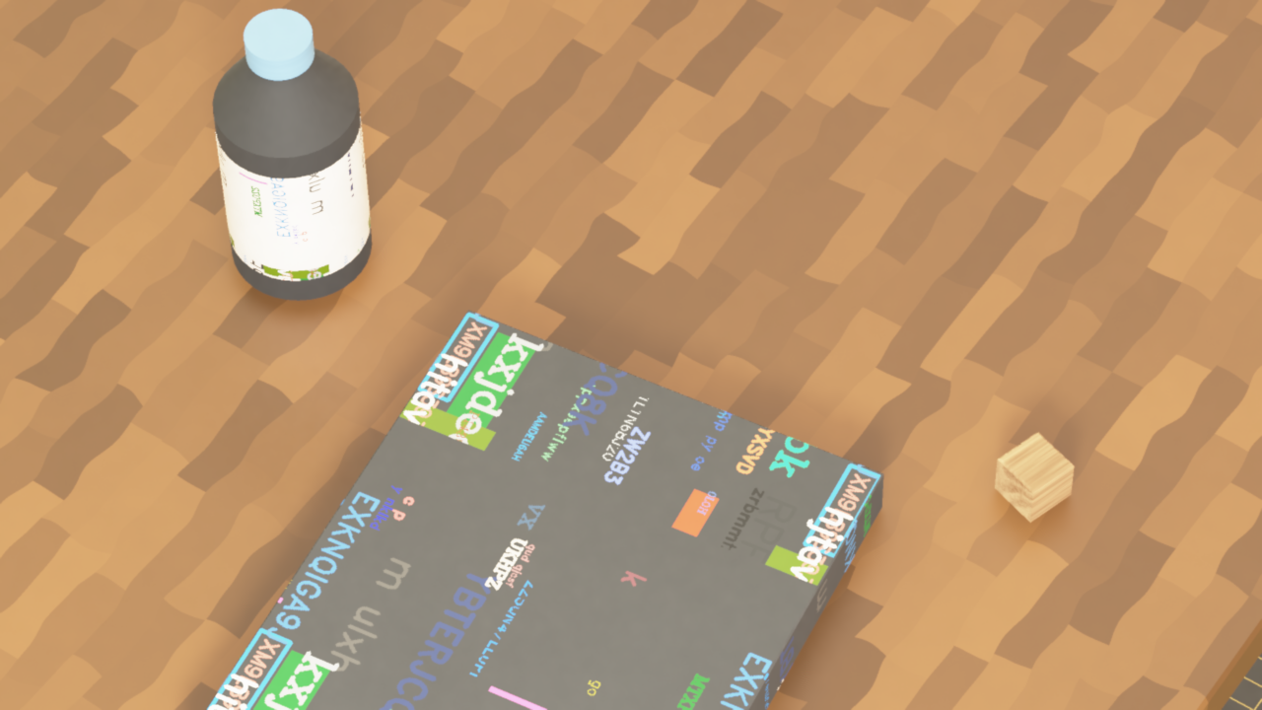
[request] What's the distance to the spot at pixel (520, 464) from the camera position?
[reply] 200 cm
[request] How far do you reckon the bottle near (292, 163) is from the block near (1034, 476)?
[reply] 35 cm
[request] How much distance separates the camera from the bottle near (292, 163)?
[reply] 202 cm
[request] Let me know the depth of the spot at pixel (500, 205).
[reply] 213 cm
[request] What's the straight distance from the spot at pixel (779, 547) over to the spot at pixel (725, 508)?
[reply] 3 cm
